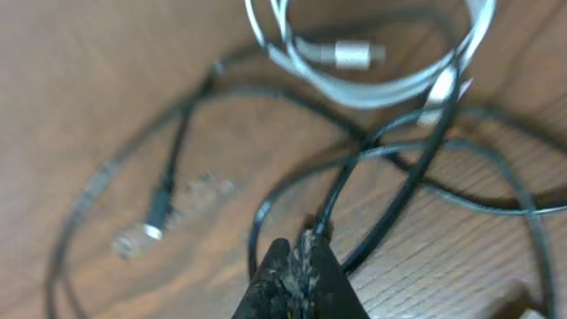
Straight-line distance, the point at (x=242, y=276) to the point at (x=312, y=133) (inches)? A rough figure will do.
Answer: 3 inches.
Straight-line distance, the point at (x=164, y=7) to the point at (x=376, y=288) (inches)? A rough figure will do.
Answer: 8 inches.
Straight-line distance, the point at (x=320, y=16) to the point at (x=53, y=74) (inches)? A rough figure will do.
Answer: 7 inches.
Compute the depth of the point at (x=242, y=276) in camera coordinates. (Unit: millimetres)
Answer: 225 millimetres.
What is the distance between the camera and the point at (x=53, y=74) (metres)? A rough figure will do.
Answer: 0.26 metres.
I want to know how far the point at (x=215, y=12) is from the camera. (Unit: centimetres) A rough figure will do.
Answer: 23 centimetres.
